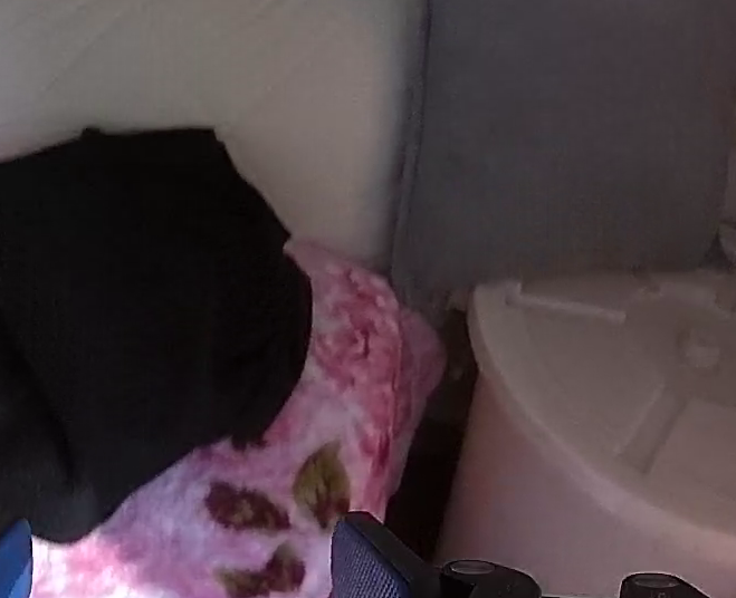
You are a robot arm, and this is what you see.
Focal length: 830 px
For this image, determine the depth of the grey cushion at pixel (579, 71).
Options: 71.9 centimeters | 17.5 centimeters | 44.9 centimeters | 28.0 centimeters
71.9 centimeters
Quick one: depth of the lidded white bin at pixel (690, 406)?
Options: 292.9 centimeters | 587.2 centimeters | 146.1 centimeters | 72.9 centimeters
72.9 centimeters
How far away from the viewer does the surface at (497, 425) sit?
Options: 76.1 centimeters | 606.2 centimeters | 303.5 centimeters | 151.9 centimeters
76.1 centimeters
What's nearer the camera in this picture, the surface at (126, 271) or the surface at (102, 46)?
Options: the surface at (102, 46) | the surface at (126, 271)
the surface at (126, 271)
